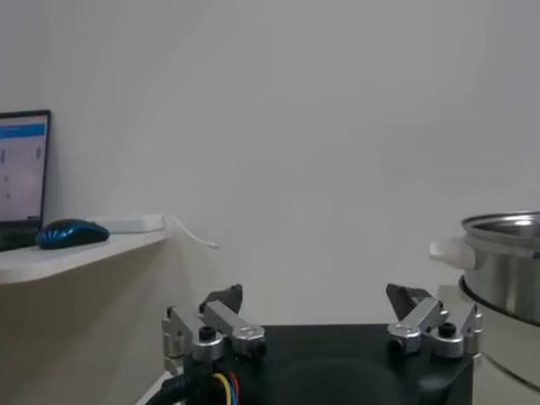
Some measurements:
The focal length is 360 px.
- How far from the camera would you say point (389,81) is? A rough figure will do. Reply in plain English.
- Looks like 630mm.
- the depth at the side shelf near (41,263)? A rough figure will do. Reply in plain English.
- Around 400mm.
- Point (123,94) is how far from the camera? A rough figure will do. Reply in plain English.
- Roughly 709mm.
- Give the 3D distance separating point (63,351) and the blue mouse near (72,232). A rough figure will do. Reply in plain English.
- 393mm
- For this photo, is point (530,305) or the blue mouse near (72,232) closer to the camera? Reply in plain English.
- Point (530,305) is closer to the camera.
- From the camera, how far is point (63,351)? A rough figure will do. Reply in plain English.
- 758mm, roughly.
- Compute the norm of the vector from the side shelf near (41,263) to point (136,288). A rough figure will do. Reply in plain English.
- About 341mm, straight-line.
- Distance of point (105,275) from the lens? A rough figure will do. Reply in plain English.
- Maybe 731mm.
